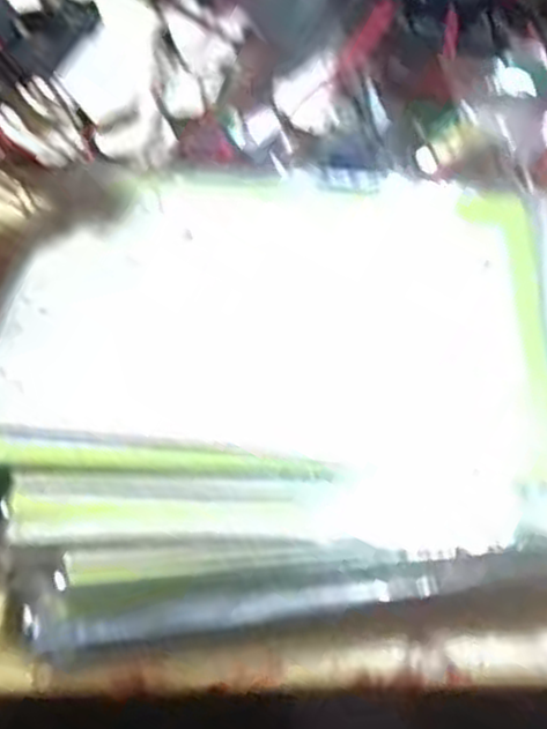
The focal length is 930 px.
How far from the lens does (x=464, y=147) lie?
18.53 inches

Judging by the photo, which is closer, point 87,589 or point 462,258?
point 87,589

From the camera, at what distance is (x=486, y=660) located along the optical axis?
35.7 centimetres

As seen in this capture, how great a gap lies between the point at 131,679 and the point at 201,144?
0.816 feet

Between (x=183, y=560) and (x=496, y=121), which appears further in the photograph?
(x=496, y=121)

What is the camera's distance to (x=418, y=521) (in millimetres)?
336

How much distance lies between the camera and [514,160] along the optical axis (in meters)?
0.47

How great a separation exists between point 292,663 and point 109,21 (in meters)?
0.34

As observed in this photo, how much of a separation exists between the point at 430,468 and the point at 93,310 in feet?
0.49

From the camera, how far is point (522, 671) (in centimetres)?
35.5

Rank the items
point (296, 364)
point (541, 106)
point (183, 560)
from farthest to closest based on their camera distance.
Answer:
point (541, 106), point (296, 364), point (183, 560)

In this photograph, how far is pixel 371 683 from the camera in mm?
357

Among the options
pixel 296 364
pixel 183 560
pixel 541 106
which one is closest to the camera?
pixel 183 560

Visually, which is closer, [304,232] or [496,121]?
[304,232]

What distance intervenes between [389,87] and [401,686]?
28.8 centimetres

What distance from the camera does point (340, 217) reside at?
15.86 inches

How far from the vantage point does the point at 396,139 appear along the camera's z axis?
476 millimetres

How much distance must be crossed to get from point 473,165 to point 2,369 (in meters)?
0.26

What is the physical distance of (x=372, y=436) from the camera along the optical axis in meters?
0.35

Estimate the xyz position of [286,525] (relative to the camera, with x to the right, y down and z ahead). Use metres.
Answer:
(0.005, 0.059, 0.337)

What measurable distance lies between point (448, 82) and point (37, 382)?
0.25 meters

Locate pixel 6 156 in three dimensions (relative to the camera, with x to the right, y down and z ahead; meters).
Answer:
(-0.137, -0.107, 0.477)

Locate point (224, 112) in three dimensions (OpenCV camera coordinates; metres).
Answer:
(-0.024, -0.126, 0.463)
